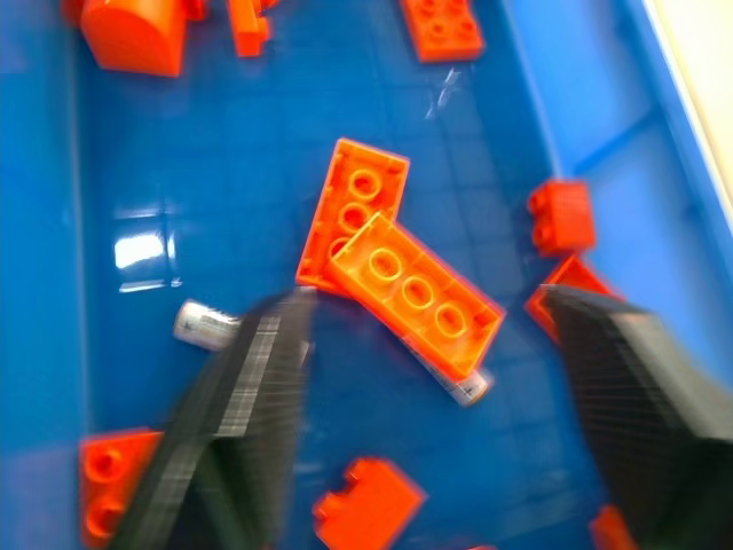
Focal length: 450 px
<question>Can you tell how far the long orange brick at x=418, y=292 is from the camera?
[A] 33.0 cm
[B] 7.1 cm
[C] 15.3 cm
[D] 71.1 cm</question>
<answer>[C]</answer>
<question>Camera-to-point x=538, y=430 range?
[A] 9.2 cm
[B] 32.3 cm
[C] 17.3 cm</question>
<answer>[C]</answer>
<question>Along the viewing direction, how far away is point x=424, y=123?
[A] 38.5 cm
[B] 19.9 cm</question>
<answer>[B]</answer>
